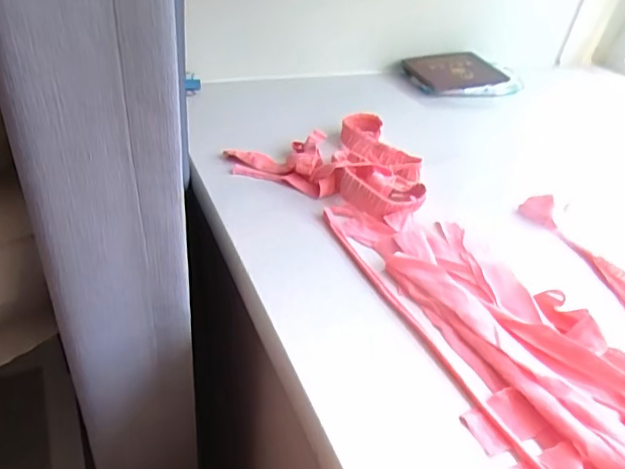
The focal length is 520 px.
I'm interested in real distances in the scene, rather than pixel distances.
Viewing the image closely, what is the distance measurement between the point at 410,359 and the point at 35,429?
1.26 m

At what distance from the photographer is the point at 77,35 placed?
0.28 m

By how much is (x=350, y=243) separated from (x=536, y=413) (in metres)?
0.21

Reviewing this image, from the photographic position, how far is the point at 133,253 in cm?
37.1

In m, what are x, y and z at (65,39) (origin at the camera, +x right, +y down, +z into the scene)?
(-0.136, -0.107, 0.284)

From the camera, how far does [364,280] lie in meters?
0.46

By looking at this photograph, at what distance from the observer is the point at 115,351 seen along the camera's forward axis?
1.429 feet

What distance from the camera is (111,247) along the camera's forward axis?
1.184ft

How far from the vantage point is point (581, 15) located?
3.254 feet

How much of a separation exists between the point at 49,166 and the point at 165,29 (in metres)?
0.11

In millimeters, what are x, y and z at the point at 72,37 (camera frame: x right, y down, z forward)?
(-132, -108, 282)

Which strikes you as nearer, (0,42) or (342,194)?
(0,42)

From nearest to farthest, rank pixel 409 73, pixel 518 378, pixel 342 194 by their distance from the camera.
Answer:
pixel 518 378, pixel 342 194, pixel 409 73

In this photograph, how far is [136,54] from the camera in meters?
0.30

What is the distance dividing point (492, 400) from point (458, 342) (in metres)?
0.06

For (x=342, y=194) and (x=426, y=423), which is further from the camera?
(x=342, y=194)

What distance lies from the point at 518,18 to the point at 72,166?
2.979 feet

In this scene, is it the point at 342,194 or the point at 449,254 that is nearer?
the point at 449,254

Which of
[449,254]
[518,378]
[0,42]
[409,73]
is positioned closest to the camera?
[0,42]

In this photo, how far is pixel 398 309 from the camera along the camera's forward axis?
421 mm

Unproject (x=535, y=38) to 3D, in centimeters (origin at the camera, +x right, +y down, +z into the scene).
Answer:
(42.9, -37.8, 100.5)

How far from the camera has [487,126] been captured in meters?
0.89

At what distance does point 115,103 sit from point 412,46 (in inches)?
32.05
